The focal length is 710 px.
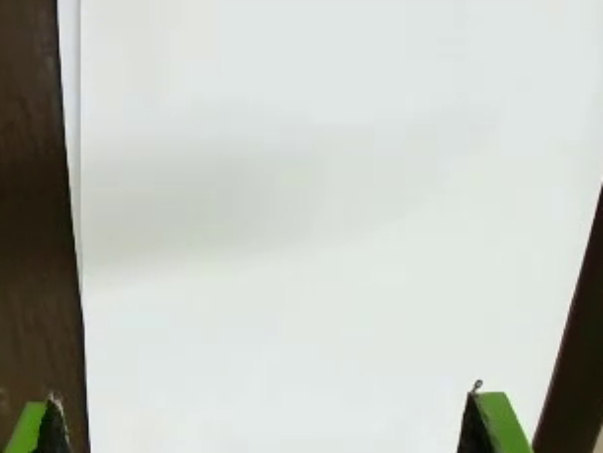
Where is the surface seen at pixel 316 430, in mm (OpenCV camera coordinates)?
(6, 79, 270)

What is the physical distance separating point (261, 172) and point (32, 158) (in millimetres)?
68

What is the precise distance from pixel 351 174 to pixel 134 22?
0.284 ft

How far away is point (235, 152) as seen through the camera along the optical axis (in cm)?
20.8

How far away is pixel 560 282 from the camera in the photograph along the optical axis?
0.989ft

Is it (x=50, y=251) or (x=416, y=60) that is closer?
(x=50, y=251)

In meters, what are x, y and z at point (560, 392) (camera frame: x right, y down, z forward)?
(0.130, 0.084, 0.335)

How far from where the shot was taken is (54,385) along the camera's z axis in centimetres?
21.7

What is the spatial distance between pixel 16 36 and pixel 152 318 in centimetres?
9.6

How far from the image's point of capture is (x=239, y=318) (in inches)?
9.15

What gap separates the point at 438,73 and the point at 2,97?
0.137 meters

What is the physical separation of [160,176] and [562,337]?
21.3 centimetres

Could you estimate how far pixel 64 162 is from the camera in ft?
0.622

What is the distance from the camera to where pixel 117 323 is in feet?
0.702

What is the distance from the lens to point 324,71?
0.211 m

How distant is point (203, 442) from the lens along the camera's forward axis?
0.813 feet

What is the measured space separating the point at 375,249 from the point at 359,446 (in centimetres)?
9.2

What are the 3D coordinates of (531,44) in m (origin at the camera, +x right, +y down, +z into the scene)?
(0.083, -0.064, 0.242)

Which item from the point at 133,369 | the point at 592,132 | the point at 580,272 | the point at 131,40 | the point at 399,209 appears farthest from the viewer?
the point at 580,272

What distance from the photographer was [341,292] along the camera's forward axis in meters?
0.248

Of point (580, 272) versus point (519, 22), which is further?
point (580, 272)

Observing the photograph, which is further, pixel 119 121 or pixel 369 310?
pixel 369 310

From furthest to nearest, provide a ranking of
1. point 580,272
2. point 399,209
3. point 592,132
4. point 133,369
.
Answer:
point 580,272, point 592,132, point 399,209, point 133,369
